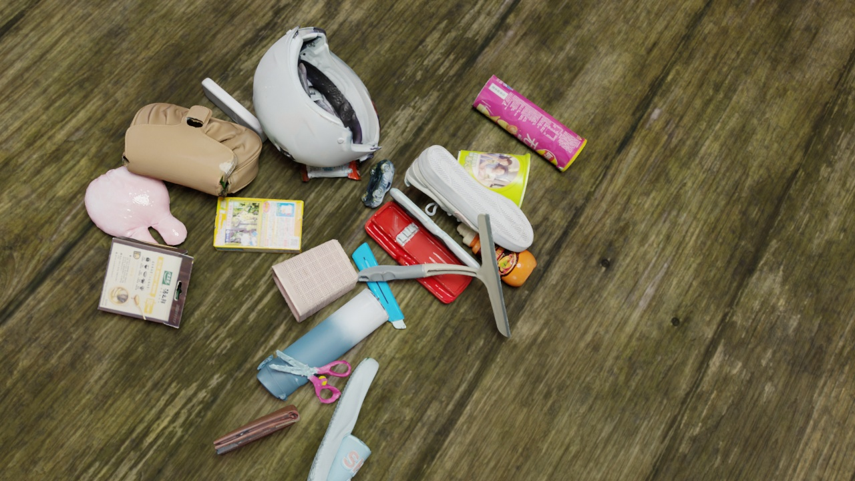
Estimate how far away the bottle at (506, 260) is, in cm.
106.0
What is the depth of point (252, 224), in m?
1.000
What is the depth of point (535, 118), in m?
1.090
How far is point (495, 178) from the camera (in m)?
1.015
